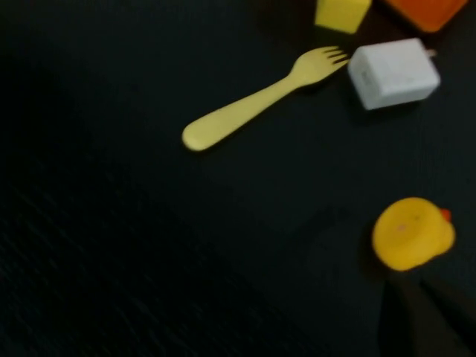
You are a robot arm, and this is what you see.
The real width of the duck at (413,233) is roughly 51 mm.
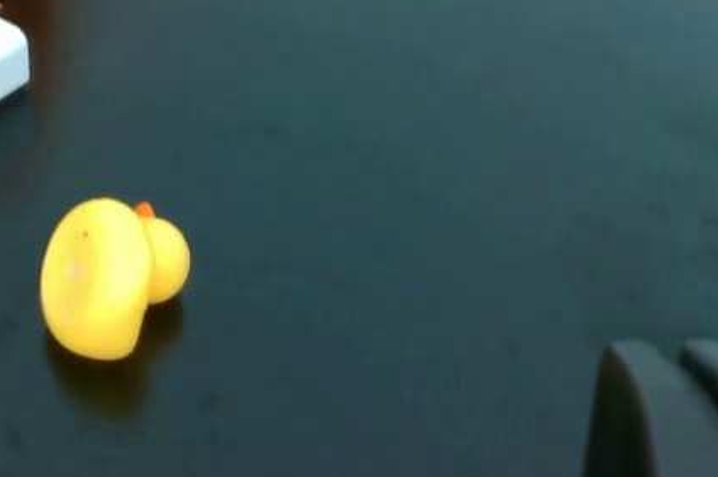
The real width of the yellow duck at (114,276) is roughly 54 mm.
